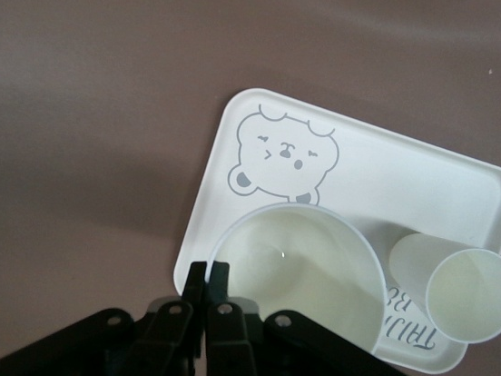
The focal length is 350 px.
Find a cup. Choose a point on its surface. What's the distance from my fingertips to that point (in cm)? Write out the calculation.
Where the fingertips would meet: pixel (208, 295), depth ≈ 16.4 cm
Cup: pixel (476, 301), depth ≈ 29.8 cm
Ahead = object depth − fingertip depth = 29.8 − 16.4 = 13.4 cm
Right of the fingertips ≈ 22.1 cm
Down from the fingertips ≈ 5.7 cm
Straight-line distance = √(ahead² + right² + down²) = √(13.4² + 22.1² + 5.7²) = 26.5 cm
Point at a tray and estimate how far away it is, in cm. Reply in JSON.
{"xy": [280, 149], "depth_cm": 34.3}
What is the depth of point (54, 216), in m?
0.343
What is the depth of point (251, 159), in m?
0.343
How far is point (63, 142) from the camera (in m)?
0.339
